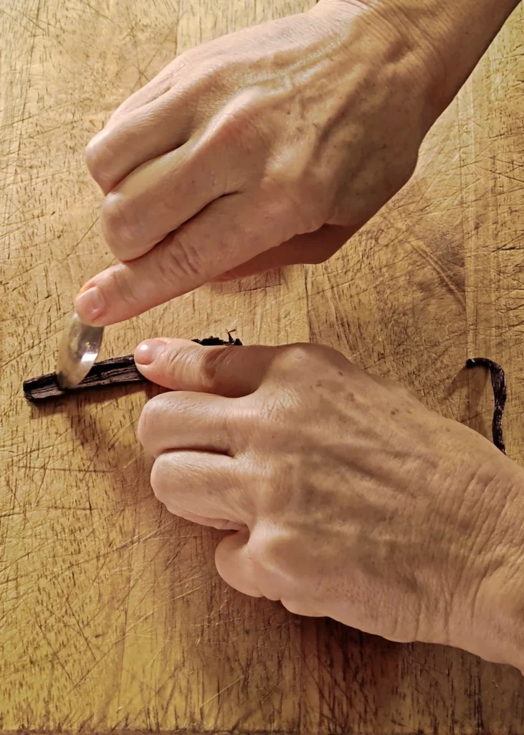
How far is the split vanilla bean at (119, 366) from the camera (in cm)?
59.3
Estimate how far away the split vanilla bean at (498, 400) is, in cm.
58.1
